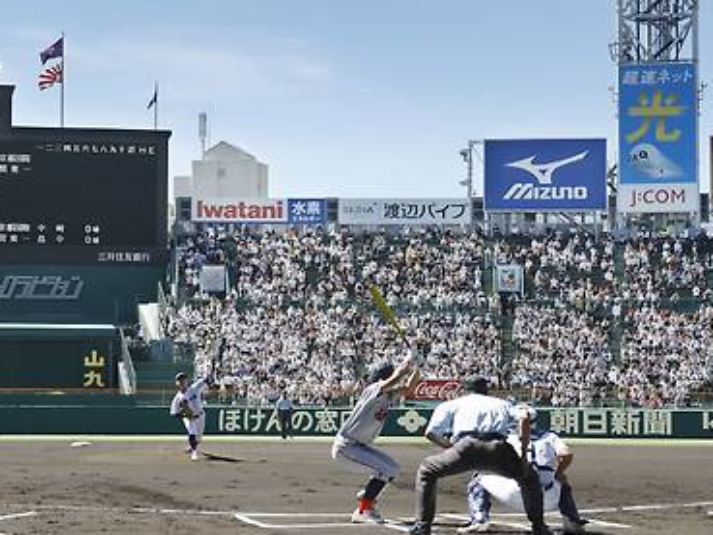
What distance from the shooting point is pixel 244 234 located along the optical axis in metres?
69.4

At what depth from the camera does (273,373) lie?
189 ft

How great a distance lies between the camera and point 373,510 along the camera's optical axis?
19.1 m

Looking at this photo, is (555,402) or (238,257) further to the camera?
(238,257)

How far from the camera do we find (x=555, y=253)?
66955 millimetres

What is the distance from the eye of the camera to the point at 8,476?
28.4 m

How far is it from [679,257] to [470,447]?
168 feet

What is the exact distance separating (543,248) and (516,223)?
502 cm

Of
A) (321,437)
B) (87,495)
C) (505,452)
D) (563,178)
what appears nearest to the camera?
(505,452)

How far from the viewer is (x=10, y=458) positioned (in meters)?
35.0

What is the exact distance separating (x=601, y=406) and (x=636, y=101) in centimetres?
2031

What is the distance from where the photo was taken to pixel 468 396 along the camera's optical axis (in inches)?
683

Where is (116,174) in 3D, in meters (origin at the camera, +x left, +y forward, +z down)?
(8.50, 54.89, -3.29)

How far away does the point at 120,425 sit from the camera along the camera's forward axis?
161 feet

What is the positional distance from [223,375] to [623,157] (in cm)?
2222

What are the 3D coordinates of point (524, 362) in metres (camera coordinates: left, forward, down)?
(-6.24, 58.60, 3.52)

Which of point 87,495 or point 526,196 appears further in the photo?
point 526,196

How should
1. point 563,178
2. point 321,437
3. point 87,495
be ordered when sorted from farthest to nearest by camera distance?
point 563,178 > point 321,437 > point 87,495

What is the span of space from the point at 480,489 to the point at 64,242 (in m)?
38.6

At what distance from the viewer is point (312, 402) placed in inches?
2142

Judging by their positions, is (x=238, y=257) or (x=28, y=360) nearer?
(x=28, y=360)

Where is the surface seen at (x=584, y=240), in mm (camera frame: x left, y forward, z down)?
(-9831, 68166, -1174)

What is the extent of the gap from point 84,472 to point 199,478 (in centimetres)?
266
